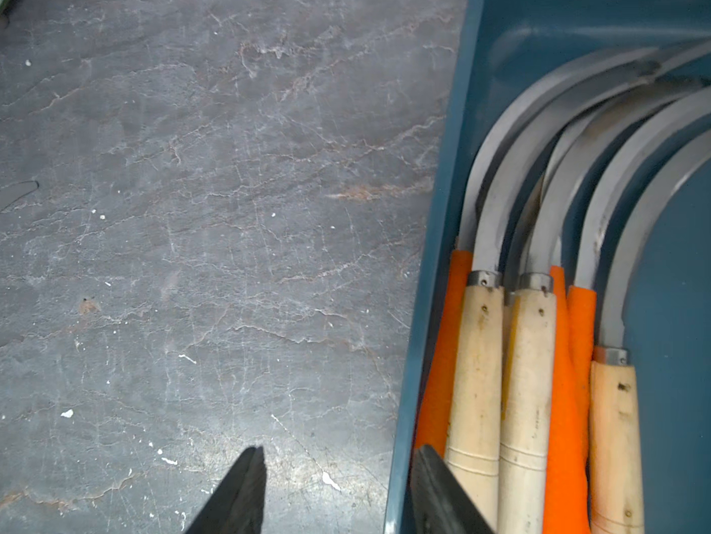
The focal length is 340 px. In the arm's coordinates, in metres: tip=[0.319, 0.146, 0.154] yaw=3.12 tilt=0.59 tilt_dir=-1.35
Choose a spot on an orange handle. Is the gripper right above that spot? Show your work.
Orange handle: at (433, 429)
Where the gripper would land: (374, 373)
Offset right in the picture ≈ 0.035 m
Offset up in the picture ≈ -0.021 m
Picture right, in the arm's axes = (cos(yaw), sin(yaw)) = (cos(3.12), sin(3.12)) = (-1.000, 0.022)
Picture up, in the arm's axes = (-sin(yaw), cos(yaw)) = (-0.022, -1.000)
Move = offset right × picture right + offset up × picture up = 0.035 × (-1.000, 0.022) + (-0.021) × (-0.022, -1.000) = (-0.035, 0.022) m
Target = tip + move = (0.319, 0.146) + (-0.035, 0.022) = (0.284, 0.168) m
Length of the move = √((-0.035)² + 0.022²) = 0.041 m
Lined up (within 0.02 m)? 0.041 ≥ 0.02, so no
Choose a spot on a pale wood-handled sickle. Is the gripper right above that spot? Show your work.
Pale wood-handled sickle: at (615, 418)
Where the gripper would land: (374, 373)
Offset right in the picture ≈ 0.132 m
Offset up in the picture ≈ -0.013 m
Picture right, in the arm's axes = (cos(yaw), sin(yaw)) = (cos(3.12), sin(3.12)) = (-1.000, 0.022)
Picture up, in the arm's axes = (-sin(yaw), cos(yaw)) = (-0.022, -1.000)
Move = offset right × picture right + offset up × picture up = 0.132 × (-1.000, 0.022) + (-0.013) × (-0.022, -1.000) = (-0.132, 0.016) m
Target = tip + move = (0.319, 0.146) + (-0.132, 0.016) = (0.187, 0.162) m
Length of the move = √((-0.132)² + 0.016²) = 0.133 m
Lined up (within 0.02 m)? 0.133 ≥ 0.02, so no
